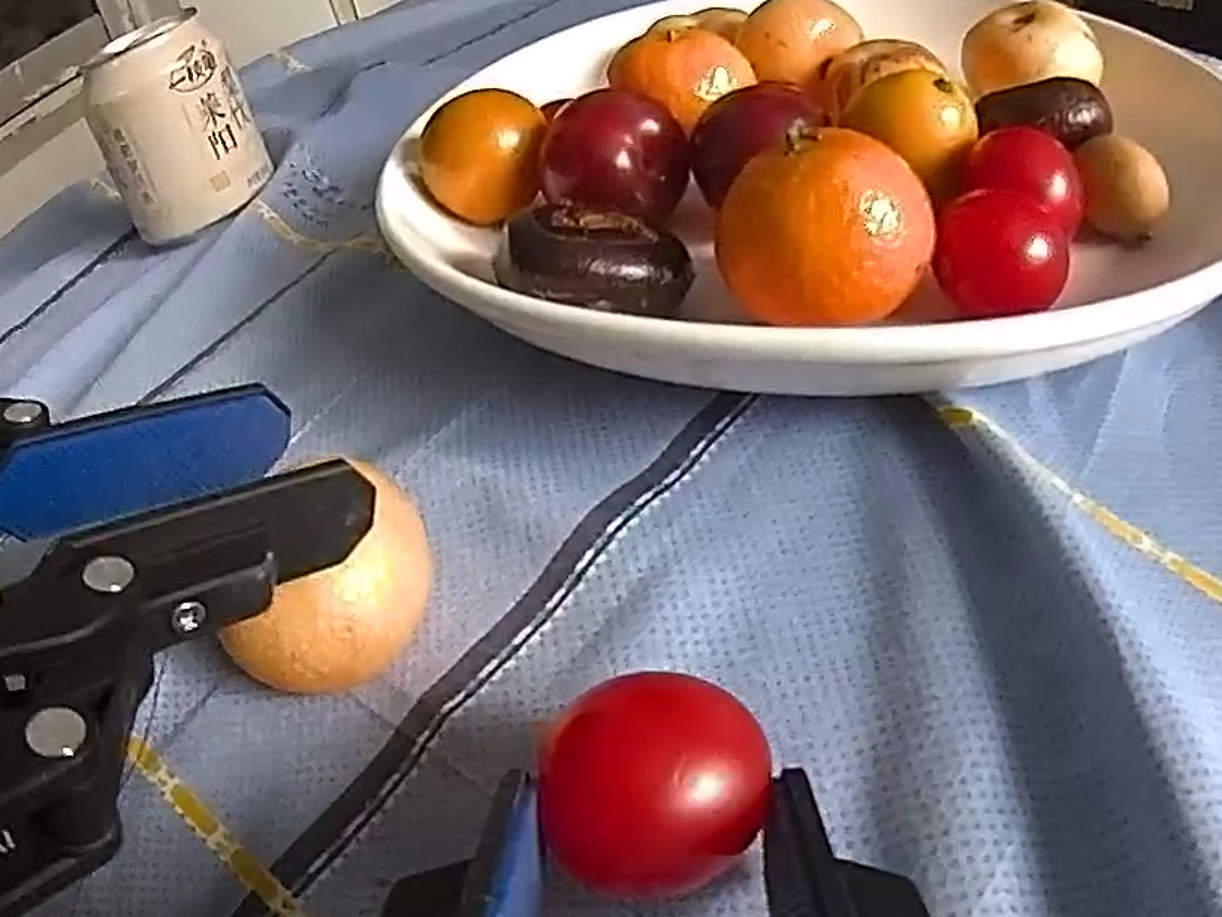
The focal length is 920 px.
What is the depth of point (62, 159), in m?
0.985
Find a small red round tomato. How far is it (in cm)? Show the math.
Pixel: (658, 786)
Edge pixels: (537, 785), (772, 785)
Apparent size = 772 - 537 = 235 px
True size: about 3.1 cm
Depth = focal length * true size / apparent size = 920 * 3.1 / 235 = 12.1 cm
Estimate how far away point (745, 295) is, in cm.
18.5
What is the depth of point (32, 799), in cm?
7.2
